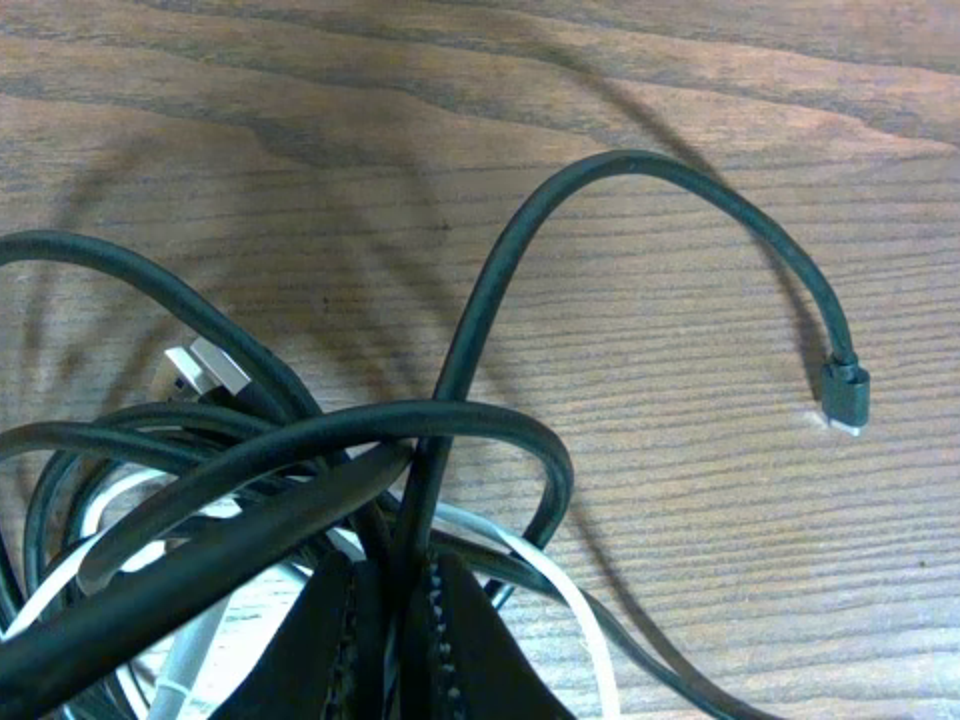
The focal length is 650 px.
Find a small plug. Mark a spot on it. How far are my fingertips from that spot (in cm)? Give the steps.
Where the fingertips would meet: pixel (388, 590), depth ≈ 9.5 cm
Small plug: pixel (845, 381), depth ≈ 19.6 cm
Ahead = object depth - fingertip depth = 19.6 - 9.5 = 10.1 cm
Right of the fingertips ≈ 13.8 cm
Down from the fingertips ≈ -2.8 cm
Straight-line distance = √(ahead² + right² + down²) = √(10.1² + 13.8² + (-2.8)²) = 17.3 cm
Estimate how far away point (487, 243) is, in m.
0.180
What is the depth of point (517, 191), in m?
0.180
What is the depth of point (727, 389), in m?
0.194
